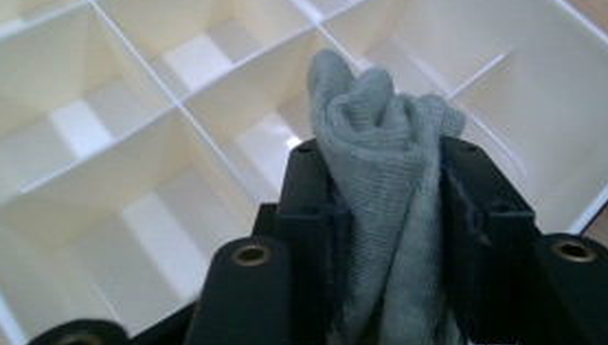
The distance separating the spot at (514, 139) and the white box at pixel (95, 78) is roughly 19.3 cm.
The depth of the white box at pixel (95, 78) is 21.4 cm.
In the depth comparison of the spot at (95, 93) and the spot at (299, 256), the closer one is the spot at (299, 256).
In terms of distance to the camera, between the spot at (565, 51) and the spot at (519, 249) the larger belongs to the spot at (565, 51).
